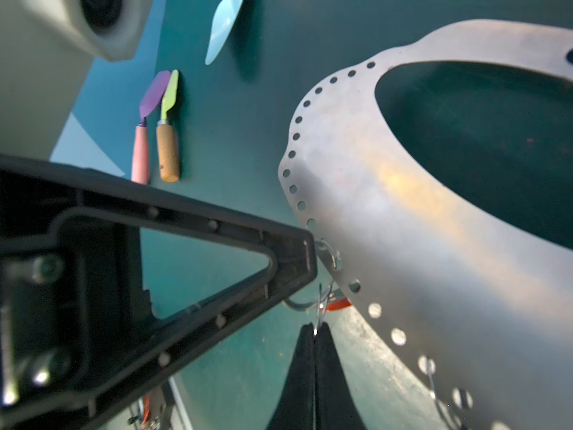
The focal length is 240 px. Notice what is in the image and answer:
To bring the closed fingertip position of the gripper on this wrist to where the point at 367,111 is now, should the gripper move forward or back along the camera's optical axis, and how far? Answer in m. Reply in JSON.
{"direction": "forward", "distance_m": 0.023}

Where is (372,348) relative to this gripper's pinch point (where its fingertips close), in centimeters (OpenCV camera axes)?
(3.8, 2.3, 3.2)

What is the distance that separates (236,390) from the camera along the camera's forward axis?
0.228 m

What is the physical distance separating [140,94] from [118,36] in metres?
0.551

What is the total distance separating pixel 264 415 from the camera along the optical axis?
197mm

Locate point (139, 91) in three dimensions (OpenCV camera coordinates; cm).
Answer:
(-31.0, -24.7, 53.2)

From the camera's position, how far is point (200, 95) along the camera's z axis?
0.322m

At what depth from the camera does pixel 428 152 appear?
0.356 feet

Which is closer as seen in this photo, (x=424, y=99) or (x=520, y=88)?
(x=520, y=88)

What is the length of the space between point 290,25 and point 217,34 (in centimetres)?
10.8

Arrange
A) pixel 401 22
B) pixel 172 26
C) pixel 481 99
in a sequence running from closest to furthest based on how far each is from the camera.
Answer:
pixel 481 99, pixel 401 22, pixel 172 26

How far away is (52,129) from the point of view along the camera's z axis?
8.7 centimetres

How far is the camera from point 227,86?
0.876ft

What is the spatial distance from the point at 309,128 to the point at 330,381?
115mm

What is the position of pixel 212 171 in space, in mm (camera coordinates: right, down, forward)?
(-82, -48, 283)

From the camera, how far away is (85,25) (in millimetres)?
74

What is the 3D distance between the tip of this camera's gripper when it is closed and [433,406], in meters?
0.068

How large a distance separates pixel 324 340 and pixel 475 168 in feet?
0.295

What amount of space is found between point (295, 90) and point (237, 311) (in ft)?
0.525

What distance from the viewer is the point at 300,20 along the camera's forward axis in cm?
18.1

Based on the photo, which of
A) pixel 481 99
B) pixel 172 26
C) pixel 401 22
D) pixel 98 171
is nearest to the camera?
pixel 98 171

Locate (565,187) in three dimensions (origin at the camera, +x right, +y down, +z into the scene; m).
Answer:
(0.099, -0.009, 0.075)

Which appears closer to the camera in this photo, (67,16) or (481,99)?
(67,16)

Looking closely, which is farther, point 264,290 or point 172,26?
point 172,26

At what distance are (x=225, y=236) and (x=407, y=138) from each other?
99 mm

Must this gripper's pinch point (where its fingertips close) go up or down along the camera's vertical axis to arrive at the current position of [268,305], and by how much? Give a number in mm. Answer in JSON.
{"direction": "up", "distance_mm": 17}

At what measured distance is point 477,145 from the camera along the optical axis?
0.307 ft
